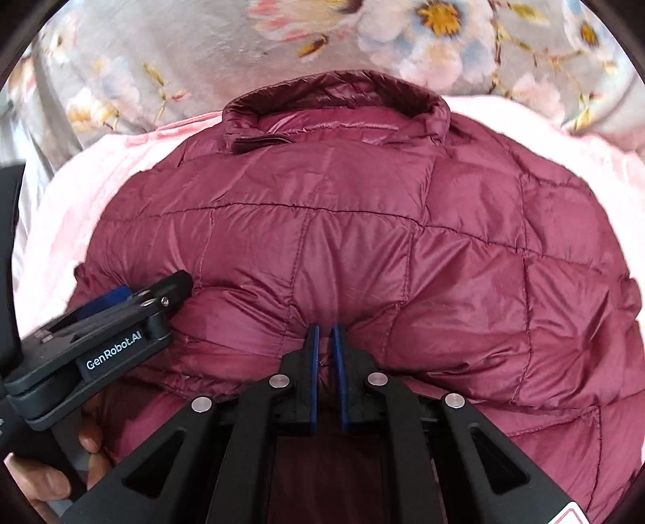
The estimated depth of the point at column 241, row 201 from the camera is fifteen centimetres.
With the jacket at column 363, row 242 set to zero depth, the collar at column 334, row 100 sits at thirteen centimetres.
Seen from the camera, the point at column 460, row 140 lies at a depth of seventeen centimetres.
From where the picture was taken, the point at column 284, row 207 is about fourteen centimetres away.
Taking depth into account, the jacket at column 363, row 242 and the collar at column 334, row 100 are twenty-two centimetres apart.
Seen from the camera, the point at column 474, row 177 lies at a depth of thirteen centimetres.
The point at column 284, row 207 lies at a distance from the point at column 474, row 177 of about twelve centimetres.
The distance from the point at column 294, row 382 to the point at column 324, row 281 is five centimetres.
